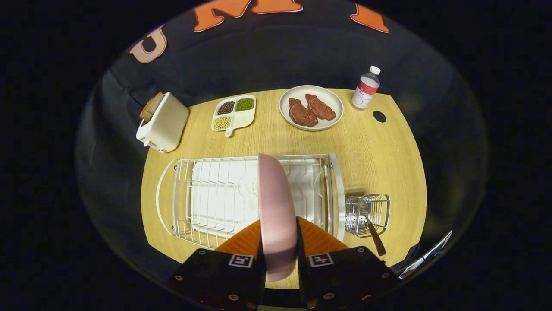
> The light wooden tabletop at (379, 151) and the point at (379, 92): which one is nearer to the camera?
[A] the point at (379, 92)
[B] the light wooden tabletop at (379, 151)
B
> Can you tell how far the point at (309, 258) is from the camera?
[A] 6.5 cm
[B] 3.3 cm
A
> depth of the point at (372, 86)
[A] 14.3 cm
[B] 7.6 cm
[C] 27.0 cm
C
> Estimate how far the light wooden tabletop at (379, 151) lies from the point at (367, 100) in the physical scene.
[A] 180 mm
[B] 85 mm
A
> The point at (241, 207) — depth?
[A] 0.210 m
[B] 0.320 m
B
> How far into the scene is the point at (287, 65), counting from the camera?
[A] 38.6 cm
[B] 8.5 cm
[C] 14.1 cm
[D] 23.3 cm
A
